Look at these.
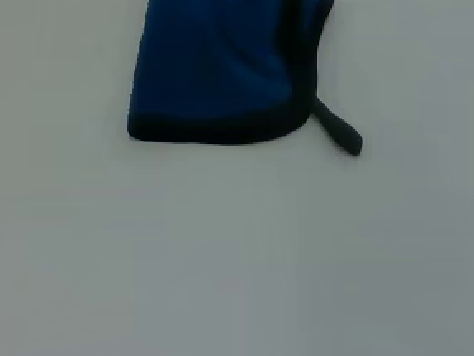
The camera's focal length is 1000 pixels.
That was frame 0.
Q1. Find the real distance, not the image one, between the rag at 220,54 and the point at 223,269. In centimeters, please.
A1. 13.2 centimetres

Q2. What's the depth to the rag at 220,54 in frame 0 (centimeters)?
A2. 57.6 centimetres

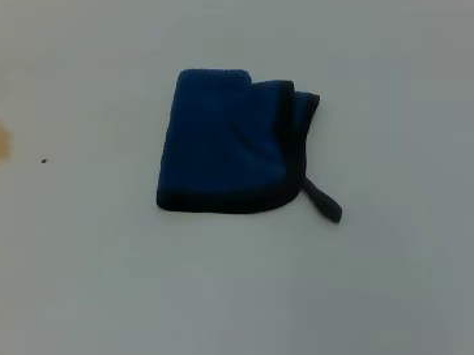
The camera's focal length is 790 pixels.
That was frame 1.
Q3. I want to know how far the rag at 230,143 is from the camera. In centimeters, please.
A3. 58.0 centimetres

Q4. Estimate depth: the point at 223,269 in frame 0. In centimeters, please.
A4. 51.7 centimetres

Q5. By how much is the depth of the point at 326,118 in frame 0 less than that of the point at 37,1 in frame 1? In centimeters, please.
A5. 13.6 centimetres

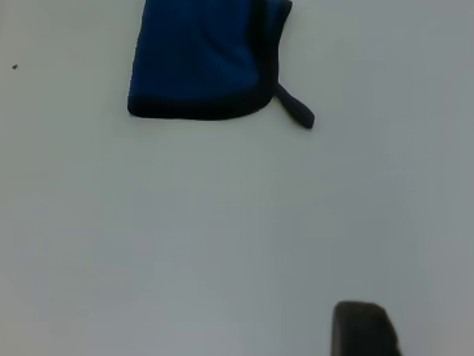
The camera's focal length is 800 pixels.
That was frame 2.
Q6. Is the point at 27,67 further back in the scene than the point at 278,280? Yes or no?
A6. yes

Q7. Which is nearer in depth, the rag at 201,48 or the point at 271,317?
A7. the point at 271,317

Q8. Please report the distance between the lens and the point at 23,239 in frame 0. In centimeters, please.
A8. 53.0 centimetres

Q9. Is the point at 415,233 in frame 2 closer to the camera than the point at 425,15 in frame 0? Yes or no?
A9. yes

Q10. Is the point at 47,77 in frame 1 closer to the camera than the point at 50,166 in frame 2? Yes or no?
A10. no

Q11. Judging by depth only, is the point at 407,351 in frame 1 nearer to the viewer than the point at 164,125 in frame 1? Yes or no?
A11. yes

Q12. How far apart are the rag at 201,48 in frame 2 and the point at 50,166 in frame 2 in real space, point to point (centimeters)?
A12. 13.7 centimetres

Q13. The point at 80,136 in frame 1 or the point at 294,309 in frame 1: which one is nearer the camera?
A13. the point at 294,309 in frame 1

